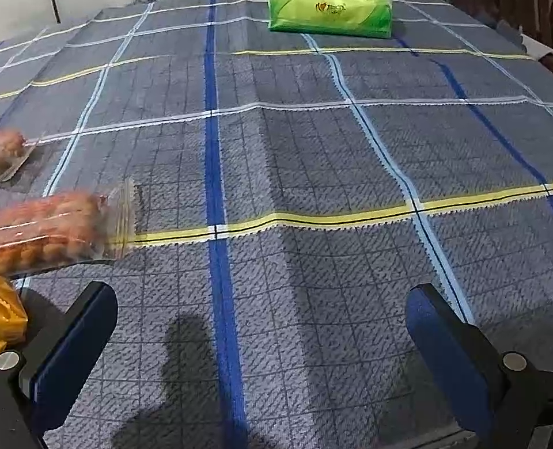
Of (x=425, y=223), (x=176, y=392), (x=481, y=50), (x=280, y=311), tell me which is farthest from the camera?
(x=481, y=50)

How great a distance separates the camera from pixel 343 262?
16.0 cm

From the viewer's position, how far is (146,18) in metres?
0.42

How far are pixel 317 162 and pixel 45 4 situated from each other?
1.18 m

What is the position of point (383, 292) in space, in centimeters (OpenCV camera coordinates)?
(4.7, 3.0, 15.0)

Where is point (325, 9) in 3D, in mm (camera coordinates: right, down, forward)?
(55, -226, 324)

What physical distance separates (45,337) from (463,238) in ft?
0.60

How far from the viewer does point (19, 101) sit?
27.9cm

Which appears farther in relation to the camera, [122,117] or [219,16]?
[219,16]

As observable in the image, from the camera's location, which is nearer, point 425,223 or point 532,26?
point 425,223

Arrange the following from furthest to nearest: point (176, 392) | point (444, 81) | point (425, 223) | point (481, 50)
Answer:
1. point (481, 50)
2. point (444, 81)
3. point (425, 223)
4. point (176, 392)

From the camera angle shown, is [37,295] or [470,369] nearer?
[470,369]

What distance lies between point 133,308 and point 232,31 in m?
0.33

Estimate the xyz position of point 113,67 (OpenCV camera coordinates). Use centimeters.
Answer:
(-16.8, -15.8, 30.9)

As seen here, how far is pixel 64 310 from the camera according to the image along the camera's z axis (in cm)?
14.1

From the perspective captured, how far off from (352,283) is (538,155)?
19.0 centimetres

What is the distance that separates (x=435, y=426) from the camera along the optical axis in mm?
109

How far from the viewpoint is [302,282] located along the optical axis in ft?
0.51

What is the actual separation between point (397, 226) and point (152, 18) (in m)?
0.45

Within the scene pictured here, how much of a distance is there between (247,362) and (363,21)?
352 millimetres

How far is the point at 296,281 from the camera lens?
0.15m

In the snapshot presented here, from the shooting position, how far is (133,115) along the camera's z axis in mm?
245

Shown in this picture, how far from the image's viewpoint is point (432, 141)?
0.22m
